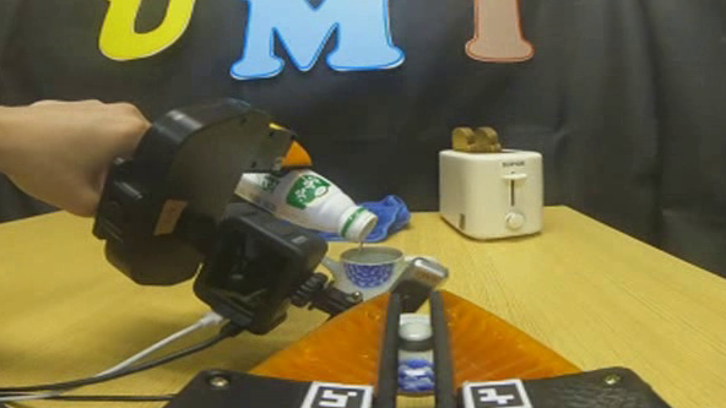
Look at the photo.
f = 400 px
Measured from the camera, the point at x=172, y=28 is 736 mm away.
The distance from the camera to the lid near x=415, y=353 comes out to 117 mm.
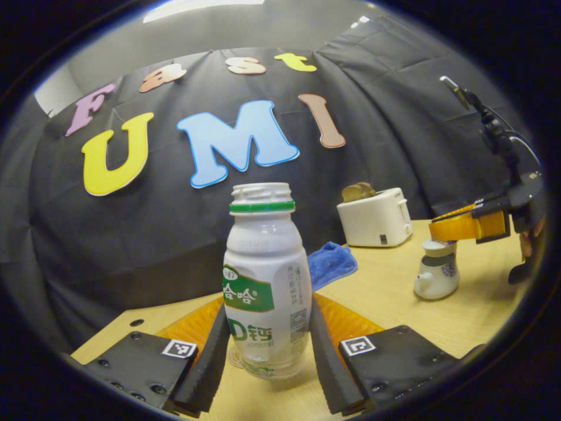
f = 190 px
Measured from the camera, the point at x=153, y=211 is 464 mm away.
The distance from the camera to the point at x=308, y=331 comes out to 107 mm.
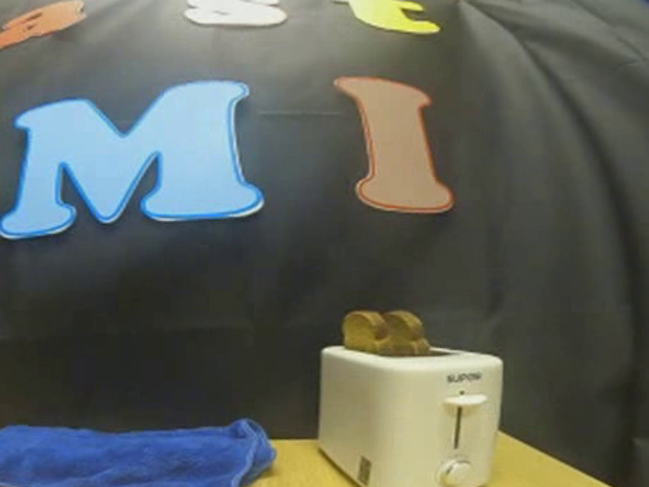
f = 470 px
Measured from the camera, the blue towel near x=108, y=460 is 344 mm away.
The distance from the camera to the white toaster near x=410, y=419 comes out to 340 mm.
